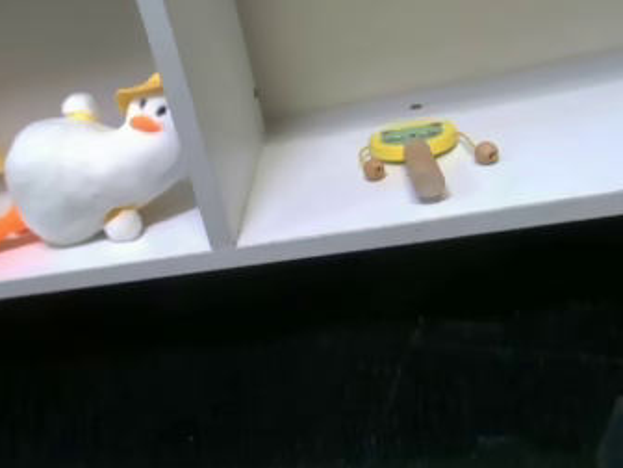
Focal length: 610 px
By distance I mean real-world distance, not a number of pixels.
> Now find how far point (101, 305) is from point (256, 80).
Roughly 0.213 meters.
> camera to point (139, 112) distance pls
Roughly 0.334 meters.
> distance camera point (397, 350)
Roughly 0.358 meters.
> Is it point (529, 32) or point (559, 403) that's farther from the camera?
Point (529, 32).
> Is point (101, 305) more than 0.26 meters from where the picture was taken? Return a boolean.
True
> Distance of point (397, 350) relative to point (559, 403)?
Roughly 0.085 meters.
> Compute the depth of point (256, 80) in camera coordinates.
Roughly 0.474 meters.
